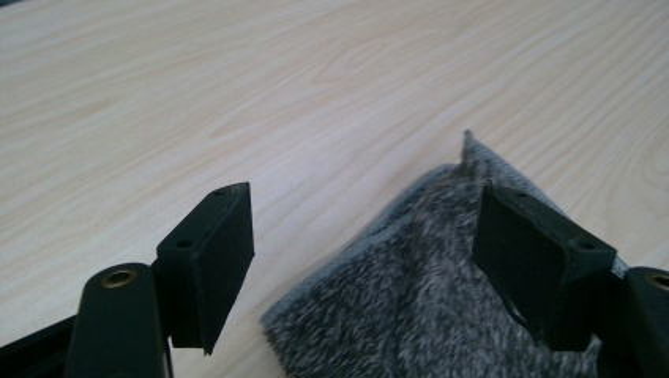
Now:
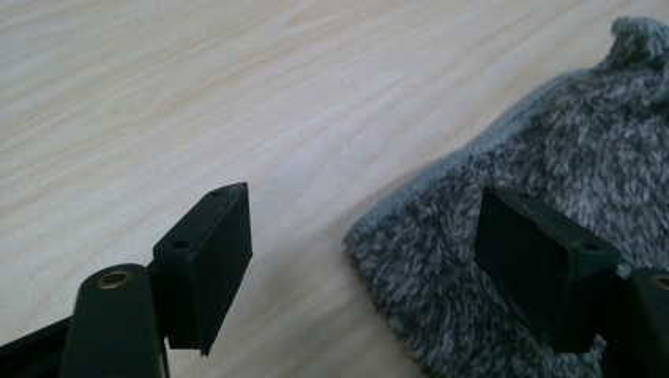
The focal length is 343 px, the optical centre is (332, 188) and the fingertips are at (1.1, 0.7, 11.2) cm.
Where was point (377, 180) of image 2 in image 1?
[286, 270]
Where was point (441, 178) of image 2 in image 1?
[343, 265]
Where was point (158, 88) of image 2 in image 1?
[101, 200]
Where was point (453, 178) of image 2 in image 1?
[356, 262]
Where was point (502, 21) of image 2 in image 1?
[388, 123]
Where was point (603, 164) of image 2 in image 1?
[452, 247]
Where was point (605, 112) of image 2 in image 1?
[448, 207]
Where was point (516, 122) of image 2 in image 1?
[396, 212]
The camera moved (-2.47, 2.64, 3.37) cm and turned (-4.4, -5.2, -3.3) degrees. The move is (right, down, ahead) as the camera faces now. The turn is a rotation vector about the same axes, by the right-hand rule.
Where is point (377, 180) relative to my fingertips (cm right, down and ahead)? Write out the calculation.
In image 1: (286, 270)
Lens distortion: small
Corrected for the turn = (286, 270) rotated by (4.4, 5.2, 3.3) degrees = (314, 240)
Shift in x = 314 - 377 = -63 px
Pixels from centre = 314 - 332 = -18 px
Depth = (focal length * move right - pixels from centre * move ahead) / shift = (343 * (-2.47) - (-18) * 3.37) / (-63) = (-847.21 - (-60.66)) / (-63) = -786.55 / (-63) = 12.5 cm
Right of the camera = (x - centre x) * depth / focal length = (377 - 332) * 12.5 / 343 = 1.6 cm
Down from the camera = (y - centre y) * depth / focal length = (180 - 188) * 12.5 / 343 = -0.3 cm
Offset = (right, down, depth) - fingertips = (1.6, -0.3, 12.5) - (1.1, 0.7, 11.2) = (0.5, -1.0, 1.3) cm
Between the fingers? maybe
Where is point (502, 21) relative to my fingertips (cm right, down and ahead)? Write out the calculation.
In image 1: (388, 123)
Lens distortion: small
Corrected for the turn = (388, 123) rotated by (4.4, 5.2, 3.3) degrees = (426, 98)
Shift in y = 98 - 21 = 77 px
Pixels from centre = 98 - 188 = -90 px
Depth = (focal length * move down - pixels from centre * move ahead) / shift = (343 * 2.64 - (-90) * 3.37) / 77 = (905.52 - (-303.3)) / 77 = 1208.82 / 77 = 15.7 cm
Right of the camera ~ 7.9 cm
Down from the camera ~ -7.8 cm
Offset = (right, down, depth) - fingertips = (7.9, -7.8, 15.7) - (1.1, 0.7, 11.2) = (6.8, -8.5, 4.5) cm
Between the fingers? no
